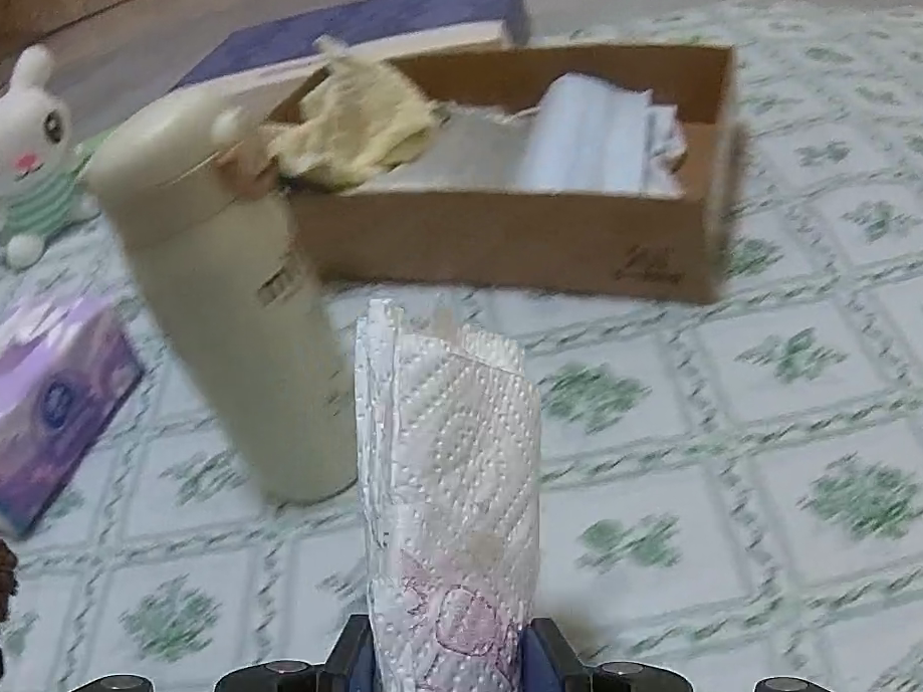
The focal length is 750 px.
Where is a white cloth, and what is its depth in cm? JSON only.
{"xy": [450, 411], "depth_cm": 13.3}
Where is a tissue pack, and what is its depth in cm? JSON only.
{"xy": [9, 420], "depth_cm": 34.6}
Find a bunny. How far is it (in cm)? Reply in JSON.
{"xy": [9, 148], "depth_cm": 53.2}
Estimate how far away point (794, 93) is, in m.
0.489
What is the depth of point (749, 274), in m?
0.372
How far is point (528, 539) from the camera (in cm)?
13.5
